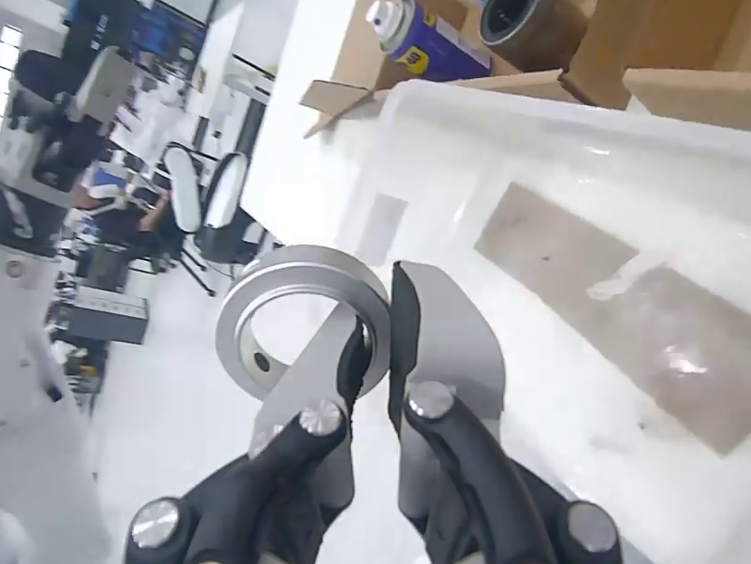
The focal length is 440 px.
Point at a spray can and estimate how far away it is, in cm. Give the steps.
Location: (418, 40)
Edges: (409, 70), (443, 21)
Apparent size = sqrt((443 - 409)**2 + (70 - 21)**2) = 60 px
Physical size ~ 4.3 cm
Depth = focal length * physical size / apparent size = 440 * 4.3 / 60 = 31.5 cm
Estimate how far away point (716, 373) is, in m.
0.208
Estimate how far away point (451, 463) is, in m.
0.078
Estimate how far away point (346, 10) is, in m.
0.635
